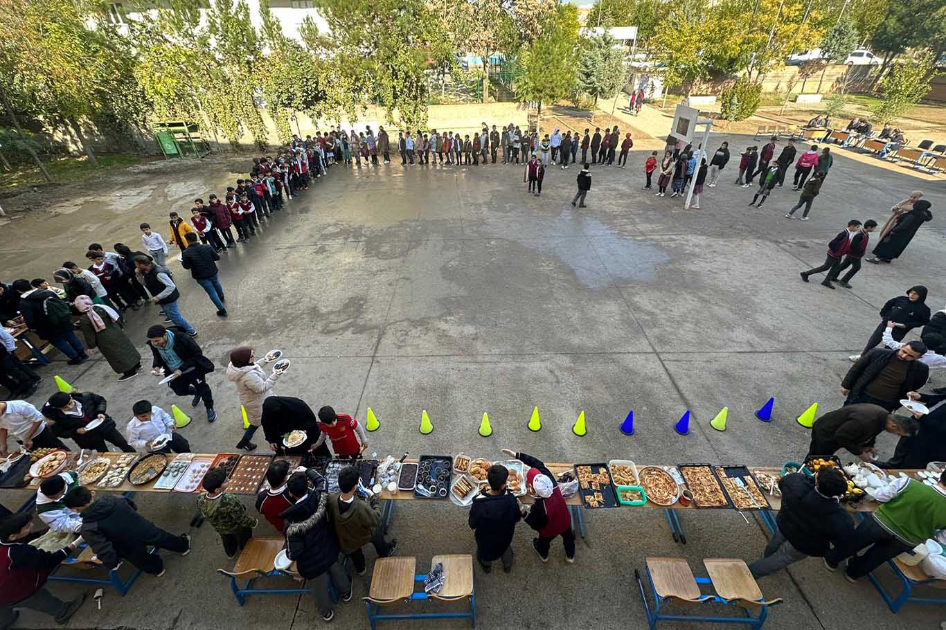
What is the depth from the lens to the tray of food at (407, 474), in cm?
452.0
